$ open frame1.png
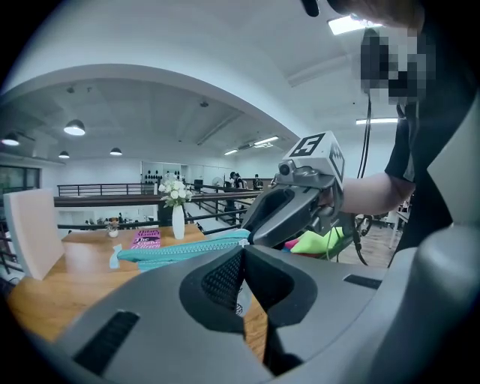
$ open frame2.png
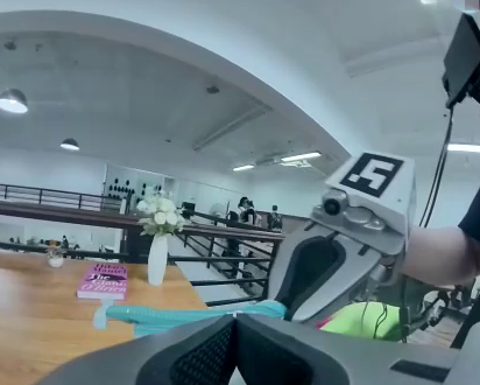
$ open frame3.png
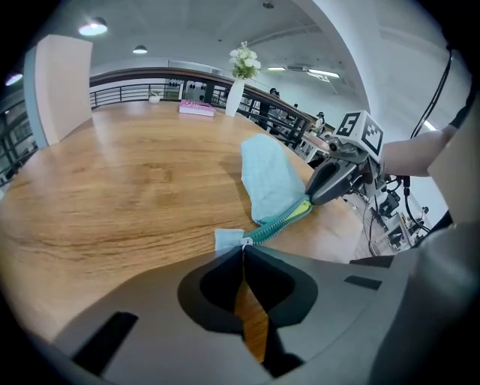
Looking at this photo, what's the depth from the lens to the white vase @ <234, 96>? 0.51 metres
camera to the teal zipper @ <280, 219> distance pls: 0.15 metres
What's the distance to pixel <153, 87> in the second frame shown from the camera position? 3.15 metres
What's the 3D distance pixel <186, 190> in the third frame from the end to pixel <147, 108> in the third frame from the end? 3.93 metres
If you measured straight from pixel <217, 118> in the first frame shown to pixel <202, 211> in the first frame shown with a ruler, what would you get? 3.15 metres
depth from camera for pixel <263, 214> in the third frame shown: 0.14 metres
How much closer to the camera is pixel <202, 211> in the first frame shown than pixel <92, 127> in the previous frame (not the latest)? 0.55 metres
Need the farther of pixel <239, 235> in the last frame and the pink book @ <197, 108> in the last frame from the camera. the pink book @ <197, 108> in the last frame
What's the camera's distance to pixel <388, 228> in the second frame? 0.14 metres
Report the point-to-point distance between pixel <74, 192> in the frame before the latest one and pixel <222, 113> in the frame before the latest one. 4.71 metres
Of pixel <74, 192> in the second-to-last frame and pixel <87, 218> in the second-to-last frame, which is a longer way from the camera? pixel <74, 192> in the second-to-last frame
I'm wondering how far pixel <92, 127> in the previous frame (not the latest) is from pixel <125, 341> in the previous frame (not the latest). 5.85 metres
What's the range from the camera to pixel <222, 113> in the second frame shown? 4.00 metres
